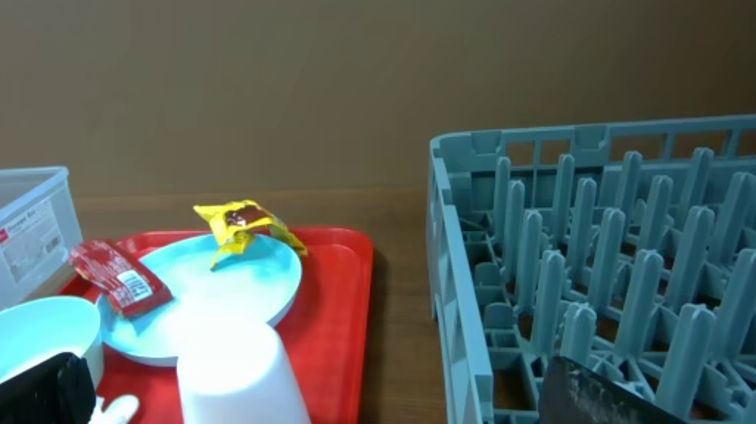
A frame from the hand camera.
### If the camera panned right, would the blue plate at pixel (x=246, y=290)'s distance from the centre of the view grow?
Yes.

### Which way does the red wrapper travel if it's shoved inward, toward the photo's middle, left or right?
Right.

